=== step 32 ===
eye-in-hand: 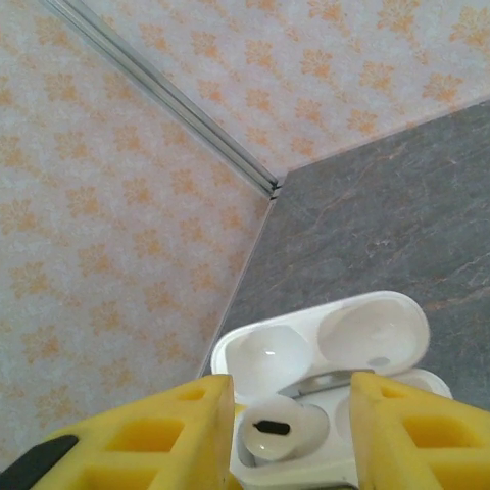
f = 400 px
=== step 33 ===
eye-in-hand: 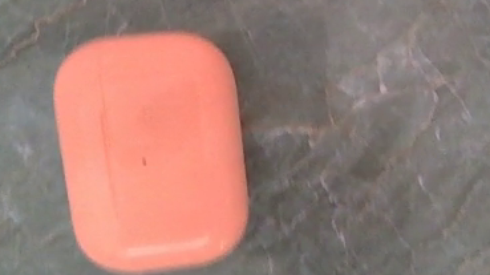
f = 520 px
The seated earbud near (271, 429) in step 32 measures 1.5 cm across.
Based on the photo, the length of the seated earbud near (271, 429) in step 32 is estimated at 2.2 cm.
